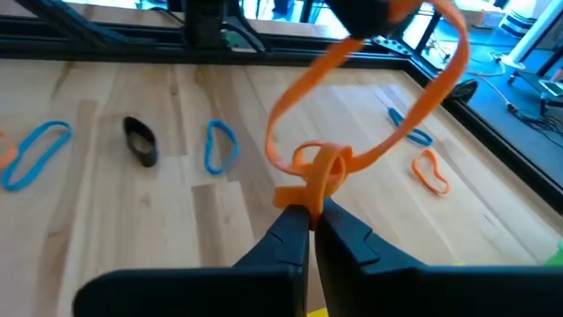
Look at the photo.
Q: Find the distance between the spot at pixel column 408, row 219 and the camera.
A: approximately 28.4 centimeters
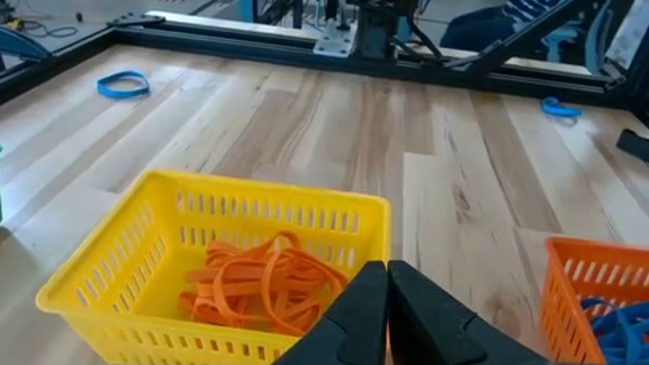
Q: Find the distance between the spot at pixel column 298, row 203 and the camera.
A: approximately 26.8 centimeters
